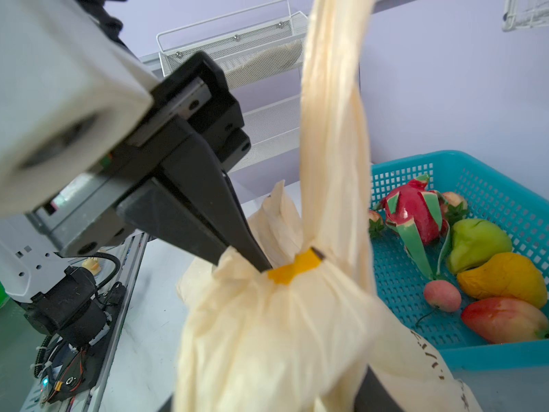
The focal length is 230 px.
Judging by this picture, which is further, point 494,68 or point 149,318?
point 149,318

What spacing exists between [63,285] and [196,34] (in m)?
0.539

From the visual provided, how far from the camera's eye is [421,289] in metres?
0.355

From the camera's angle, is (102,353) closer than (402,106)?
Yes

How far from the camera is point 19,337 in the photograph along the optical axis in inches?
19.68

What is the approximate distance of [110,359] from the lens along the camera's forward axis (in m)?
0.406

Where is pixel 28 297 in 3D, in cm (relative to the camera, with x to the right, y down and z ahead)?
(-35.4, 12.4, 33.7)

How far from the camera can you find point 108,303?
47.9 cm

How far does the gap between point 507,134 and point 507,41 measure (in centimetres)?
13.0

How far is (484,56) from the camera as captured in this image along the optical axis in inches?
14.43

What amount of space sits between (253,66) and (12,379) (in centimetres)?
70.8

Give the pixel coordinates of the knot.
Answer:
(292, 269)

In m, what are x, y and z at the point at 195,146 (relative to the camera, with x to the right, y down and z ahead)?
(-0.034, -0.024, 0.098)

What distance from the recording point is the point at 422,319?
1.061 ft

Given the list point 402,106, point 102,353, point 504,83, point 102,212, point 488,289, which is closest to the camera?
point 102,212

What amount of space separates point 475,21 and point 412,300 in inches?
16.75

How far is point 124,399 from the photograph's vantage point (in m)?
0.348

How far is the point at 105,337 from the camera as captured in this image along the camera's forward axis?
43.4 centimetres
